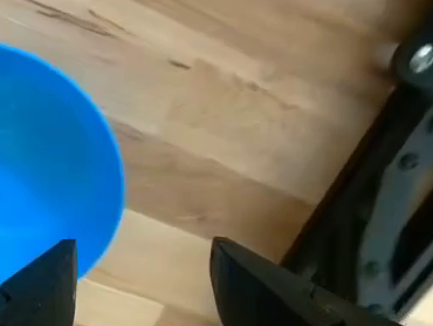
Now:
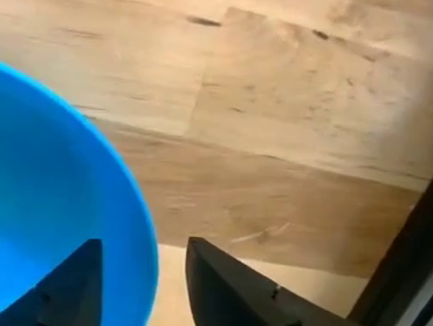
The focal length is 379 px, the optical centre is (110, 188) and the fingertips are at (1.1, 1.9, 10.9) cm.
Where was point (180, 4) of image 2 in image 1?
[166, 51]
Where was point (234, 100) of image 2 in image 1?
[192, 118]
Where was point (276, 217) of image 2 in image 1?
[213, 206]
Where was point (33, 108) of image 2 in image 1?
[61, 99]
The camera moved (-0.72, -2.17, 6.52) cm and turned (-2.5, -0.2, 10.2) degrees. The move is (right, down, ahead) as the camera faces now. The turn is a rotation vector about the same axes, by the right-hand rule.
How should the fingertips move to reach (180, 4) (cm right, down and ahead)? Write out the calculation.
Match in image 1: (166, 51)
Lens distortion: small
Corrected for the turn = (166, 51) rotated by (2.5, 0.2, -10.2) degrees = (141, 24)
Shift in x = 141 - 180 = -39 px
Pixels from centre = 141 - 110 = 31 px
Depth = (focal length * move right - pixels from centre * move ahead) / shift = (379 * (-0.72) - 31 * 6.52) / (-39) = (-272.88 - 202.12) / (-39) = -475 / (-39) = 12.2 cm
Right of the camera = (x - centre x) * depth / focal length = (180 - 110) * 12.2 / 379 = 2.3 cm
Down from the camera = (y - centre y) * depth / focal length = (4 - 188) * 12.2 / 379 = -5.9 cm
From the fingertips = (right, down, depth) - fingertips = (2.3, -5.9, 12.2) - (1.1, 1.9, 10.9) = (1.2, -7.8, 1.3) cm
Between the fingers? no
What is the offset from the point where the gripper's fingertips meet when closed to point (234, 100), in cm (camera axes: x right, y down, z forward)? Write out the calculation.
Match in image 1: (192, 118)
Lens distortion: small
Corrected for the turn = (192, 118) rotated by (2.5, 0.2, -10.2) degrees = (179, 87)
Shift in x = 179 - 234 = -55 px
Pixels from centre = 179 - 110 = 69 px
Depth = (focal length * move right - pixels from centre * move ahead) / shift = (379 * (-0.72) - 69 * 6.52) / (-55) = (-272.88 - 449.88) / (-55) = -722.76 / (-55) = 13.1 cm
Right of the camera = (x - centre x) * depth / focal length = (234 - 110) * 13.1 / 379 = 4.3 cm
Down from the camera = (y - centre y) * depth / focal length = (100 - 188) * 13.1 / 379 = -3.0 cm
From the fingertips = (right, down, depth) - fingertips = (4.3, -3.0, 13.1) - (1.1, 1.9, 10.9) = (3.2, -4.9, 2.2) cm
Between the fingers? no
